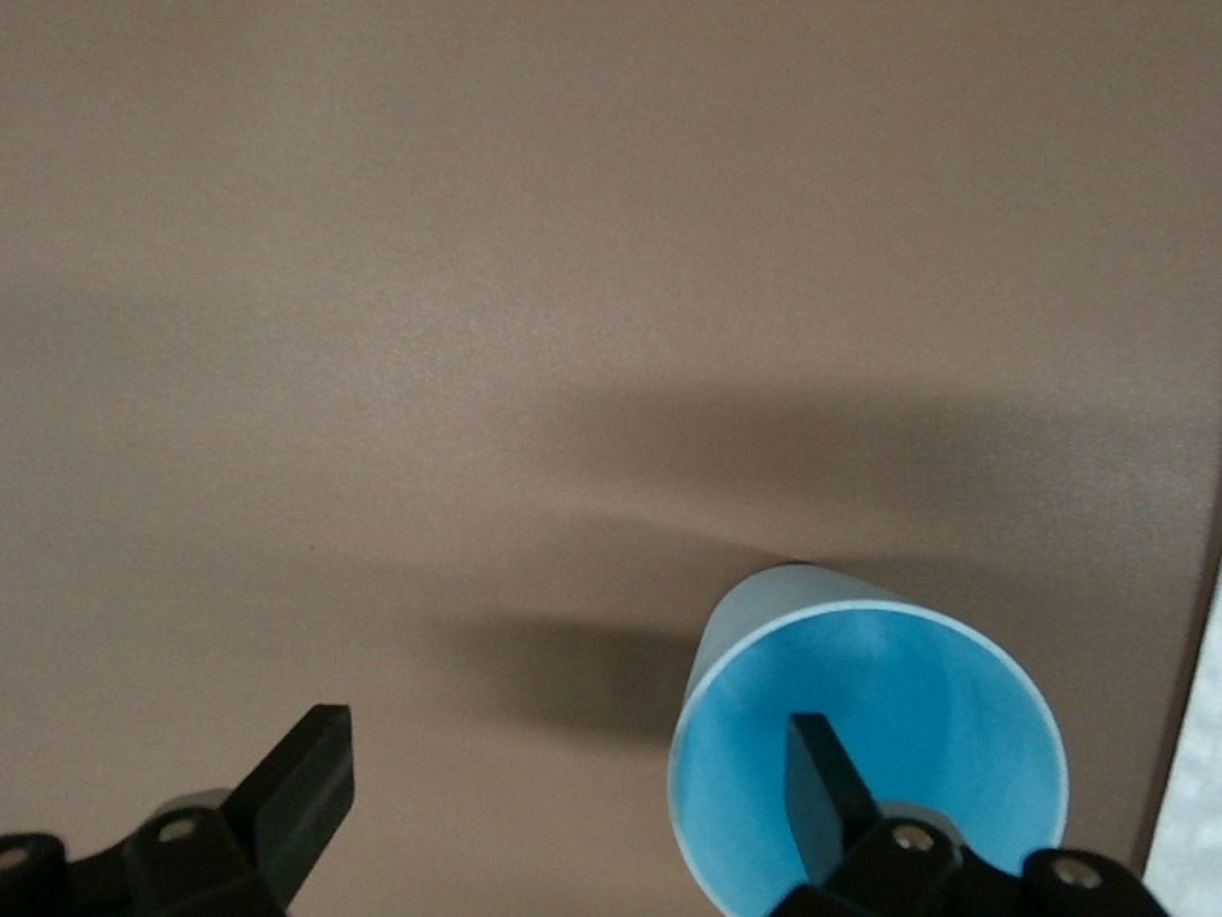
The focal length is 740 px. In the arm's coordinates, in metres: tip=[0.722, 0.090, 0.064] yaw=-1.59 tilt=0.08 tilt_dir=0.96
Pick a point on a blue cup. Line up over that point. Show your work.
Blue cup: pixel (944, 726)
Spot straight below the gripper: (599, 656)
Gap right in the image ≈ 0.093 m
Gap up in the image ≈ -0.008 m
Image right, in the arm's axes = (cos(yaw), sin(yaw)) = (cos(-1.59), sin(-1.59)) = (-0.019, -1.000)
Image up, in the arm's axes = (-sin(yaw), cos(yaw)) = (1.000, -0.019)
Move = gap right × image right + gap up × image up = 0.093 × (-0.019, -1.000) + (-0.008) × (1.000, -0.019) = (-0.010, -0.093) m
Goal = tip + move = (0.722, 0.090) + (-0.010, -0.093) = (0.712, -0.003) m
Distance to move = √((-0.010)² + (-0.093)²) = 0.094 m
Lined up before the move (within 0.02 m)? 0.094 ≥ 0.02, so no
